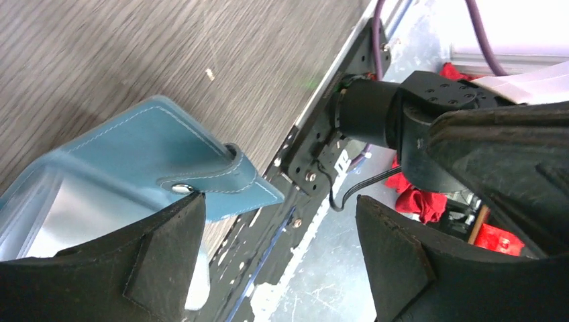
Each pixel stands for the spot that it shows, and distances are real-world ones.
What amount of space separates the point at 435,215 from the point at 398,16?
384 millimetres

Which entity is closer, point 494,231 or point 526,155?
point 526,155

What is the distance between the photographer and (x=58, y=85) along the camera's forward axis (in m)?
0.134

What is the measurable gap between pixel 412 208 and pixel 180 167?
479 millimetres

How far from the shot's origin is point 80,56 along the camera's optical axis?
0.137 m

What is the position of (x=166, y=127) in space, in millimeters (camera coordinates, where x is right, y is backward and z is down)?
(-48, -117, -14)

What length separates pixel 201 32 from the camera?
0.178 meters

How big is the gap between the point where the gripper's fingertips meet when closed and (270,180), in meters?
0.115

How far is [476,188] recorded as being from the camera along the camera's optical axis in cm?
11.1

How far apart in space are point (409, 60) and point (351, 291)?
38.1 centimetres

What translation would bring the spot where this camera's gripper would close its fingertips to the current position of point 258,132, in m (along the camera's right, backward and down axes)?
(-0.019, -0.089, -0.043)

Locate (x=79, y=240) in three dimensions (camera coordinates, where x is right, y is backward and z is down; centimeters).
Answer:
(-9.8, -13.7, 3.7)

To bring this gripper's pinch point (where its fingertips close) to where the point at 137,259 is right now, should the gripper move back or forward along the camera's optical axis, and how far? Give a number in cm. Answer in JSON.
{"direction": "back", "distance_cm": 6.8}

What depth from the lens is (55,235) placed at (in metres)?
0.130

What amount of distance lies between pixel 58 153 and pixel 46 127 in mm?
17

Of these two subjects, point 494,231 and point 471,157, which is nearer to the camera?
point 471,157

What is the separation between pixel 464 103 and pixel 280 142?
144mm

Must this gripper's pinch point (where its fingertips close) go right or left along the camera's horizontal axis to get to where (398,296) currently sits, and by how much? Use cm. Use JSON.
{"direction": "right", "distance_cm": 4.0}

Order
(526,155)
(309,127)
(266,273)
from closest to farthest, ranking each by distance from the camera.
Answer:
1. (526,155)
2. (309,127)
3. (266,273)

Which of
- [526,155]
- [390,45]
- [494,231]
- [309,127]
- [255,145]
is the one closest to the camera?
[526,155]

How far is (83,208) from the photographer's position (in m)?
0.139

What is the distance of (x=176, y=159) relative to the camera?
5.31 inches

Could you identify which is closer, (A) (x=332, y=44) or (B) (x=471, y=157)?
(B) (x=471, y=157)

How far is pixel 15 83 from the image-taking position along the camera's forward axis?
0.406 ft

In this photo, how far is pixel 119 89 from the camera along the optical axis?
0.503 feet

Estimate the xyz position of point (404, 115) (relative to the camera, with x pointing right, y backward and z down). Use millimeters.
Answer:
(92, -221, -36)

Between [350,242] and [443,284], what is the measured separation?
383 mm
